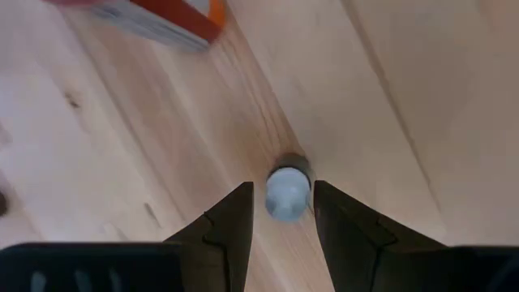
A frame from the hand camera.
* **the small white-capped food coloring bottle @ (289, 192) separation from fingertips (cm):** 1.0
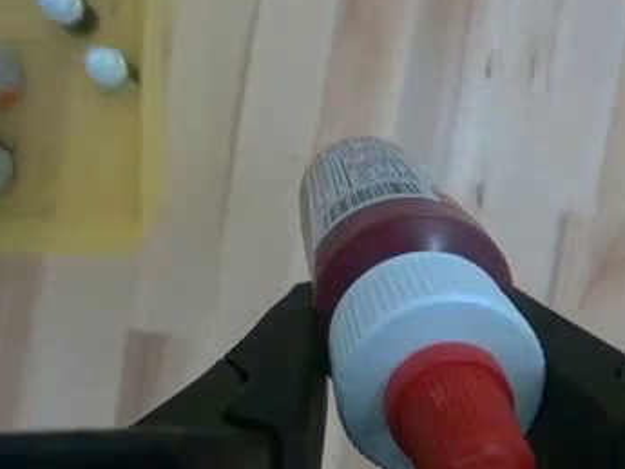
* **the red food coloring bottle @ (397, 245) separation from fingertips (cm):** 1.9
